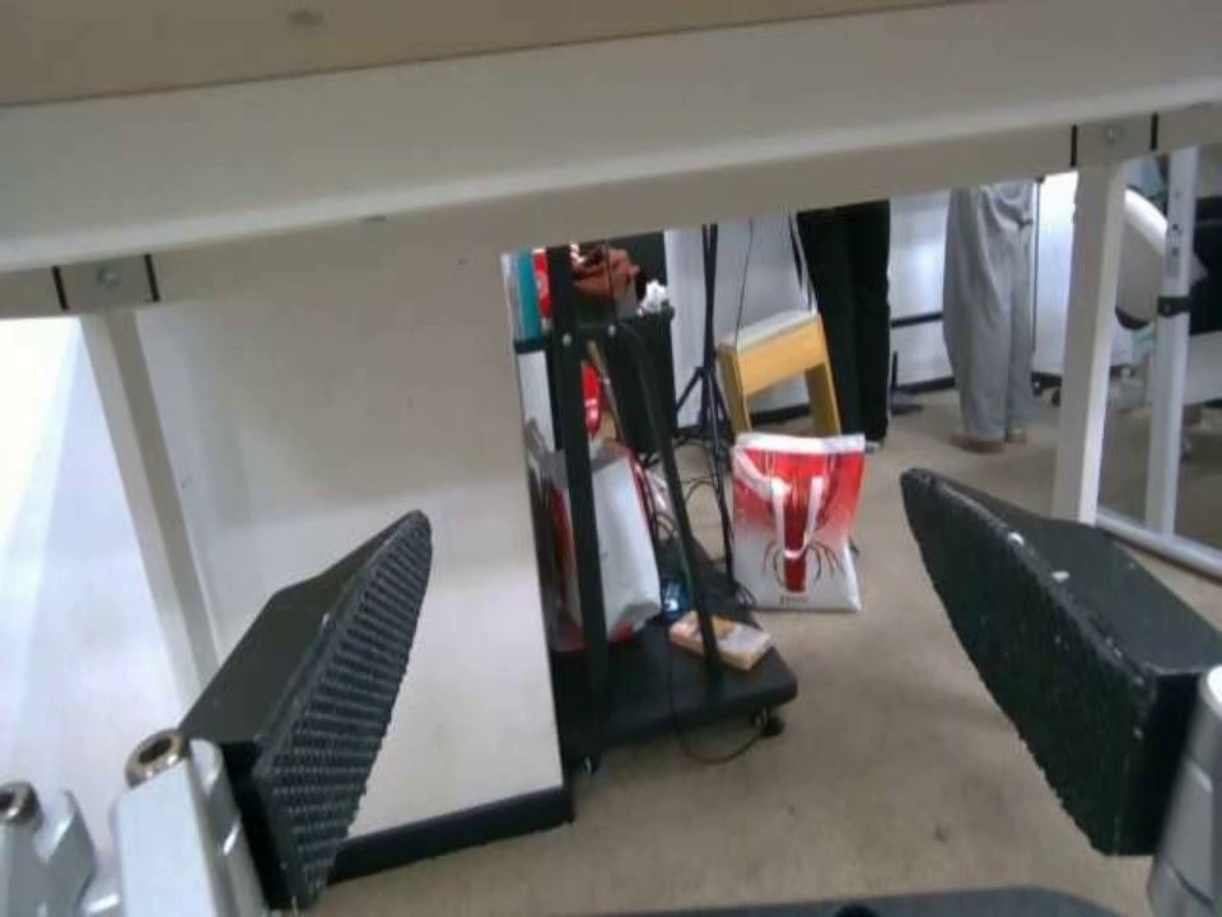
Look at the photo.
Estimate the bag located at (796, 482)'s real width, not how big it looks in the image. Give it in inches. 10.2
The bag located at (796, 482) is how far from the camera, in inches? 54.4
